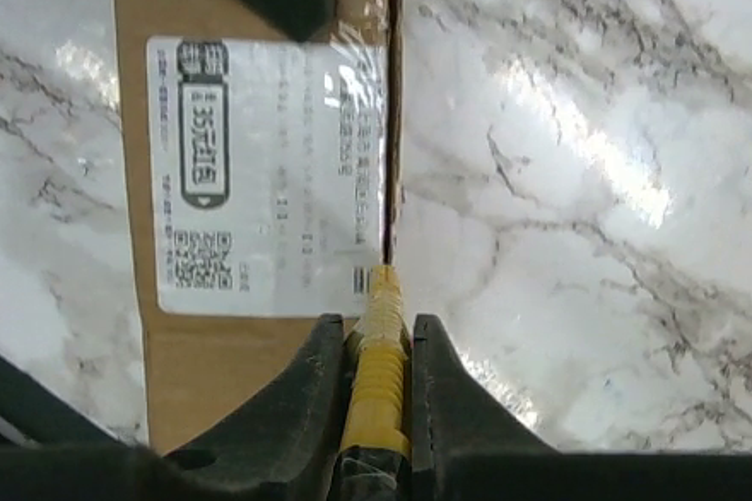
the white shipping label span across: 6.2 cm
measured depth of the white shipping label: 17.9 cm
the box at (207, 361) distance from lens: 19.3 cm
